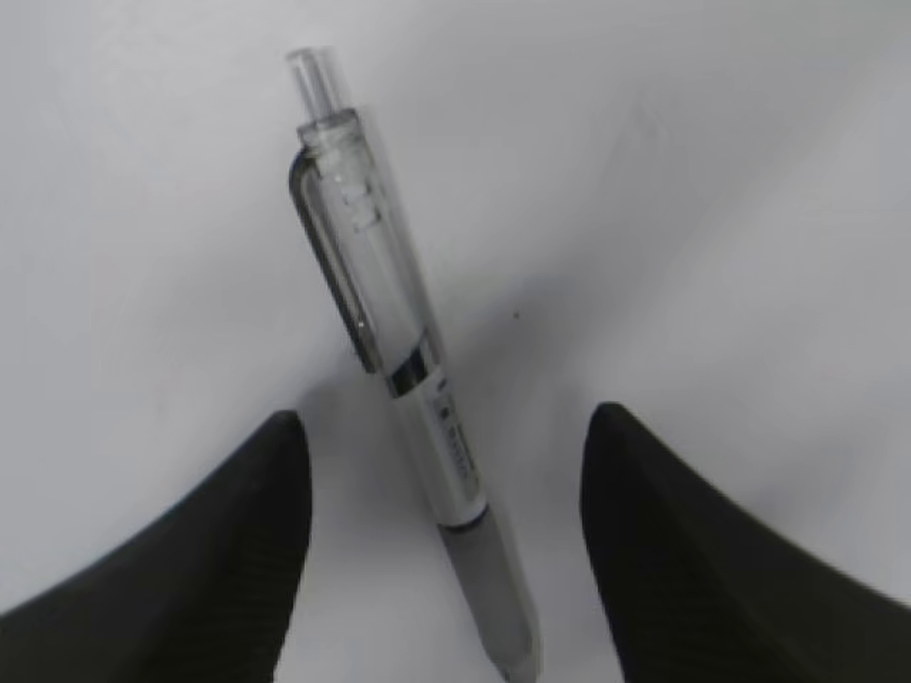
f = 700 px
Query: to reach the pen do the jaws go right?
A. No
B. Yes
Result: A. No
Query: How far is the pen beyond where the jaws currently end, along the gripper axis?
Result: 17 millimeters.
